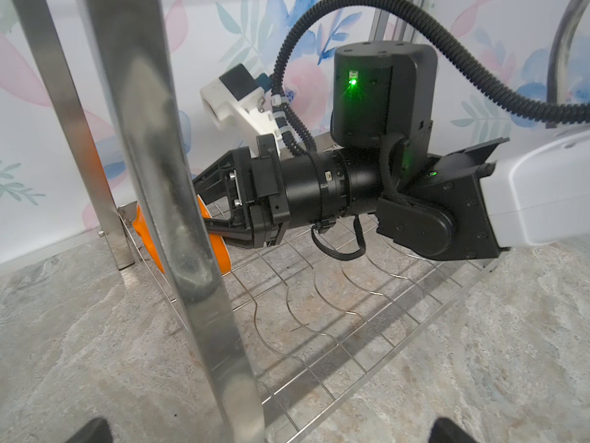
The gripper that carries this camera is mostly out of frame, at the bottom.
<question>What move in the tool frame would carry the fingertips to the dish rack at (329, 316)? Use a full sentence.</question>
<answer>The gripper should go 0.064 m to the right, 0.145 m down and 0.234 m forward.</answer>
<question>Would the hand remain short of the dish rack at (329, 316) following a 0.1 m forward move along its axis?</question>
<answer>yes</answer>
